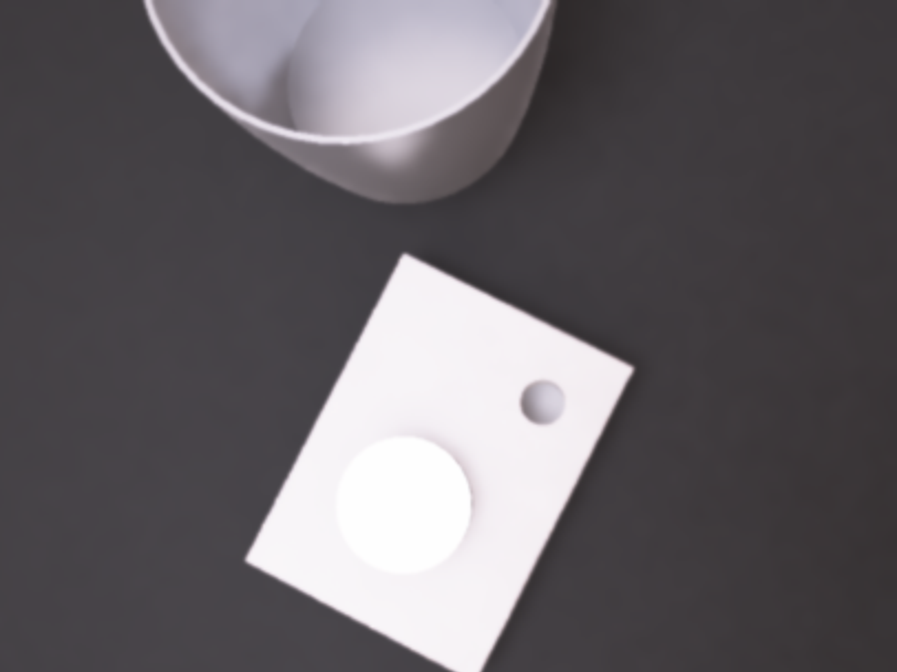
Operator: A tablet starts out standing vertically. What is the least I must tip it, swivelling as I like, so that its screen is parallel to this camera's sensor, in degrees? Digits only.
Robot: 81
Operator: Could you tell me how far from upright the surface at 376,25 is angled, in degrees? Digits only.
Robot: 90
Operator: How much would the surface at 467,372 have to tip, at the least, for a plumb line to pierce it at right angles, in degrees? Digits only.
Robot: 0
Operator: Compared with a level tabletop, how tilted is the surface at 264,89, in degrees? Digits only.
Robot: 82
